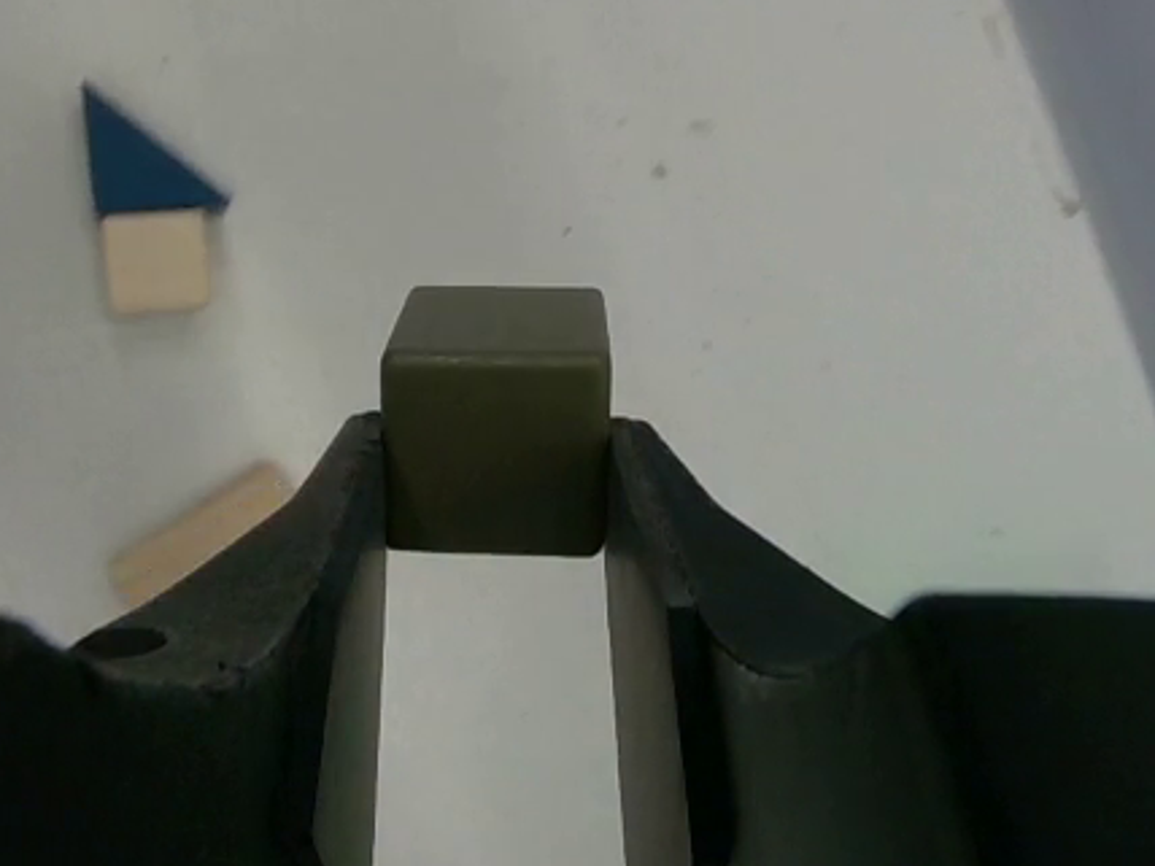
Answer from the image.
Query: If the small tan wooden cube at (152, 249) were slid sideways to the farther side edge of the photo, which edge would it reach, left or right?
Options: left | right
Result: right
Query: Under the rule 'ignore the tan oblong wooden block at (138, 559) unless it is the farther of it and the small olive-brown cube at (492, 370) from the lens', is the tan oblong wooden block at (138, 559) ignored?
Options: yes | no
Result: no
Query: In a mirrored copy of this image, which would be further left, the small tan wooden cube at (152, 249) or the small olive-brown cube at (492, 370)?
Options: the small olive-brown cube | the small tan wooden cube
Result: the small olive-brown cube
Query: Imagine wiping the image blank with a sideways stroke beginning at the right border. Does the tan oblong wooden block at (138, 559) vanish ahead of the centre point?
Options: no | yes
Result: no
Query: If the image were rotated by 180 degrees, would the tan oblong wooden block at (138, 559) lie to the right or left of the small olive-brown cube at (492, 370)?
Options: right | left
Result: right
Query: Turn the image a quarter turn counterclockwise. Which of the small tan wooden cube at (152, 249) or the tan oblong wooden block at (138, 559) would then be further right?
Options: the small tan wooden cube | the tan oblong wooden block
Result: the tan oblong wooden block
